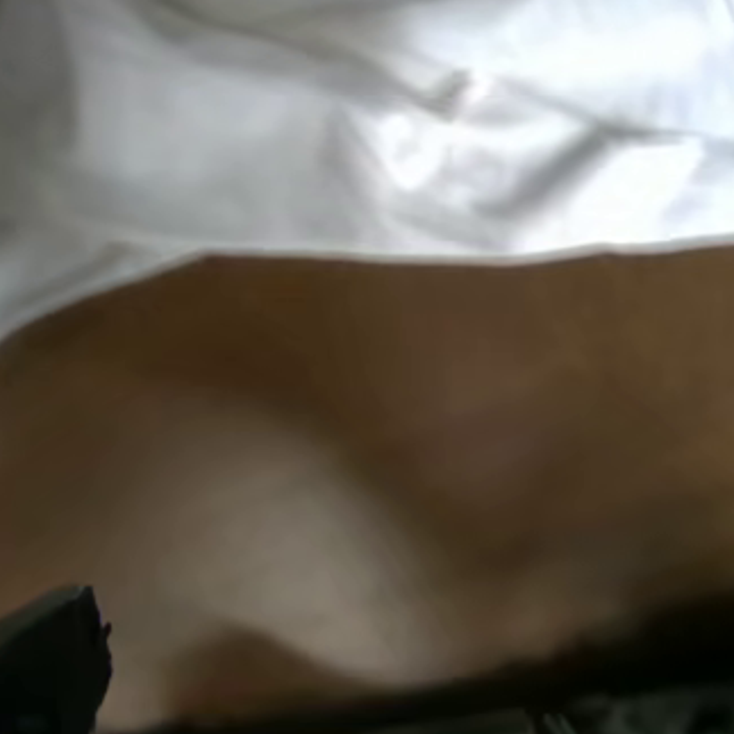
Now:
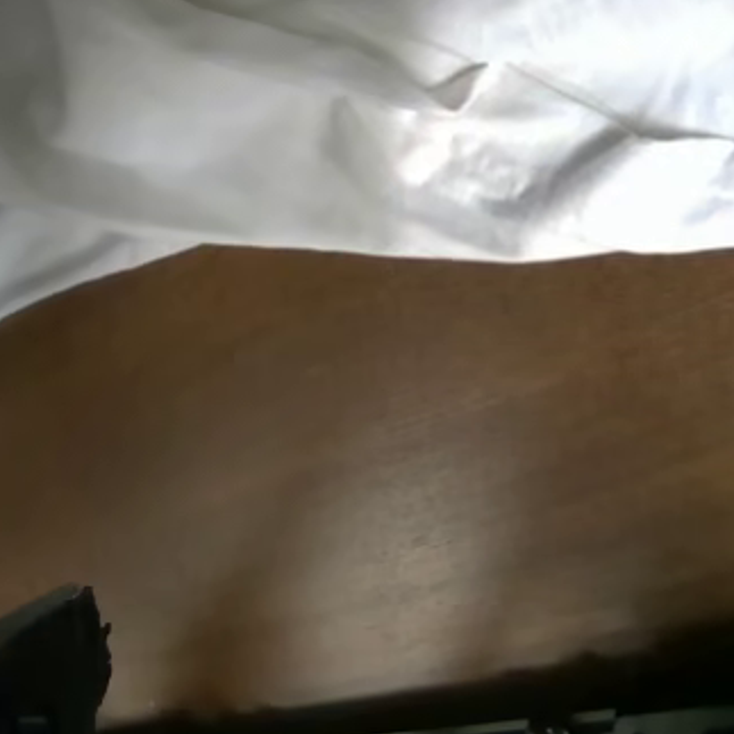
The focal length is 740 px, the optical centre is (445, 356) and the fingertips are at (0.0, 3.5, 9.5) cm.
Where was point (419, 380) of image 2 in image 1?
[414, 381]
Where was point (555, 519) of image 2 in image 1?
[545, 512]
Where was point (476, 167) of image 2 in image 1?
[465, 172]
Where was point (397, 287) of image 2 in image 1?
[391, 296]
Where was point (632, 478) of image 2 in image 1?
[619, 470]
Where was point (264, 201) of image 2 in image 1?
[265, 209]
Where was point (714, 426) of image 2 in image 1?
[696, 417]
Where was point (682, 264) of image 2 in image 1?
[663, 265]
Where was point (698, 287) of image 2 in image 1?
[678, 287]
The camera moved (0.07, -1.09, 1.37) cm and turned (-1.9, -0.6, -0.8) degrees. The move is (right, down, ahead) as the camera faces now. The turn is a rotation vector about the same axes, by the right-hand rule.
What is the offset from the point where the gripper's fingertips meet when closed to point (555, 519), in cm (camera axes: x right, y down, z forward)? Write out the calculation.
In image 1: (545, 512)
Lens distortion: small
Without the rotation = (545, 512) rotated by (1.9, 0.6, 0.8) degrees = (550, 488)
Parallax in y = 488 − 519 = -31 px
Pixels from centre = 488 − 356 = 132 px
Depth = (focal length × move down − pixels from centre × move ahead) / parallax = (740 × (-1.09) − 132 × 1.37) / (-31) = (-806.6 − 180.84) / (-31) = -987.44 / (-31) = 31.9 cm
Right of the camera = (x − centre x) × depth / focal length = (555 − 445) × 31.9 / 740 = 4.7 cm
Down from the camera = (y − centre y) × depth / focal length = (519 − 356) × 31.9 / 740 = 7.0 cm
Offset = (right, down, depth) − fingertips = (4.7, 7.0, 31.9) − (0.0, 3.5, 9.5) = (4.7, 3.5, 22.4) cm
Between the fingers? no
